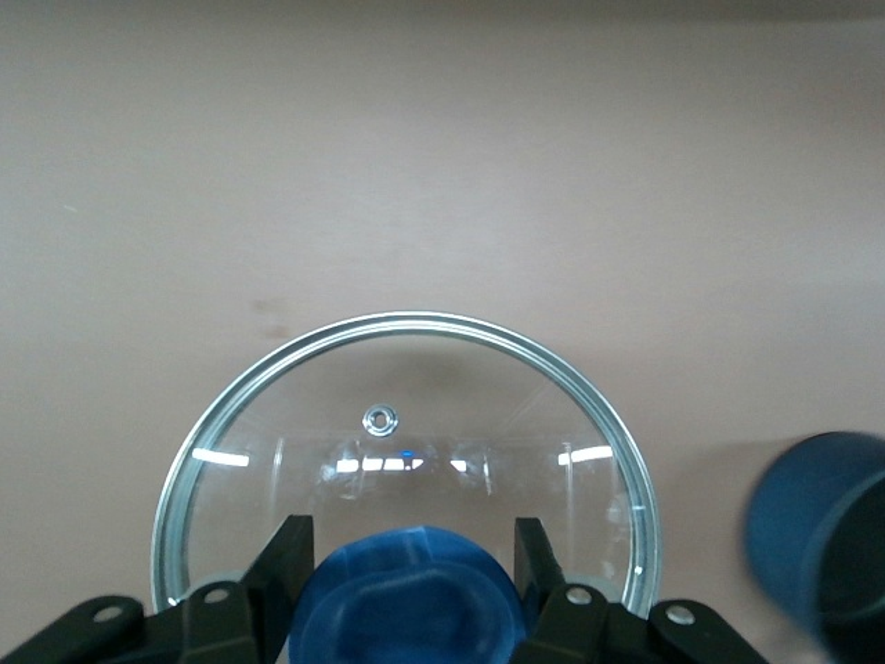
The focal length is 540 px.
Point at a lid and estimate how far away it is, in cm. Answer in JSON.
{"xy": [382, 422], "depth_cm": 21.8}
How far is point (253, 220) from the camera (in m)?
0.384
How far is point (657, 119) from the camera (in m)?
0.389
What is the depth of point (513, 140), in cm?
38.7
